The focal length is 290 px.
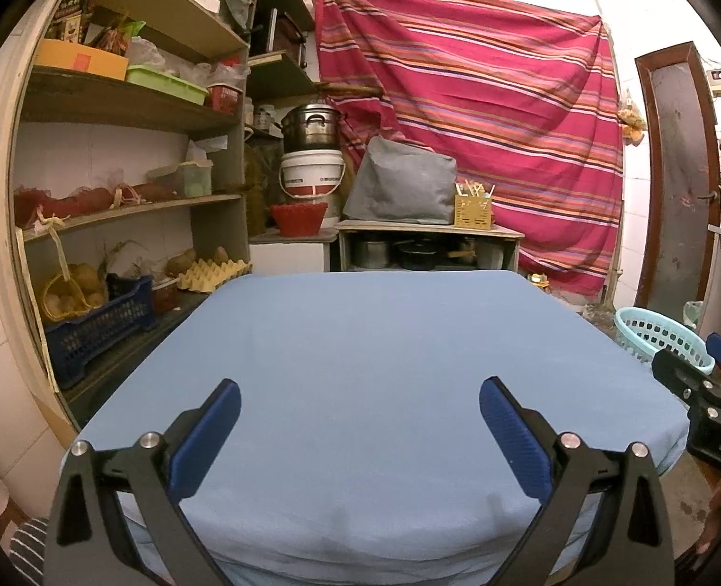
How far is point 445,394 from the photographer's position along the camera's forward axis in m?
0.285

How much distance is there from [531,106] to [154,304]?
6.043 ft

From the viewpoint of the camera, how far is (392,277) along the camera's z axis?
0.637 m

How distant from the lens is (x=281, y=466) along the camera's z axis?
0.200m

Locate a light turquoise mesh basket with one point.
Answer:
(659, 334)

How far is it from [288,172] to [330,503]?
131.7cm

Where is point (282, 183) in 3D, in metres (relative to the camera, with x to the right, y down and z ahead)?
(-0.371, -0.518, 1.284)

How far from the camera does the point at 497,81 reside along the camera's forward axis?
107.8 centimetres

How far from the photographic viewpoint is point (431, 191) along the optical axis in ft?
3.663

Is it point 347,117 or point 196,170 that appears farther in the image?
point 347,117

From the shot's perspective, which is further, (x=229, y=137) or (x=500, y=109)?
(x=500, y=109)

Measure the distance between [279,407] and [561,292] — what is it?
1.826 metres

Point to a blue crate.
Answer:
(96, 327)

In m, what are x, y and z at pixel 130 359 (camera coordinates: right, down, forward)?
(-0.483, 0.139, 0.460)

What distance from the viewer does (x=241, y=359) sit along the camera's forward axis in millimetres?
349

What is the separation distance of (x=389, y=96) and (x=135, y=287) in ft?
4.631

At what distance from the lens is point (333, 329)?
0.428 metres

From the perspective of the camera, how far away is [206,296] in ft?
2.615

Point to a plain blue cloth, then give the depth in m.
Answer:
(358, 352), 0.366 m

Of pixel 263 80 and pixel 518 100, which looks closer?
pixel 263 80
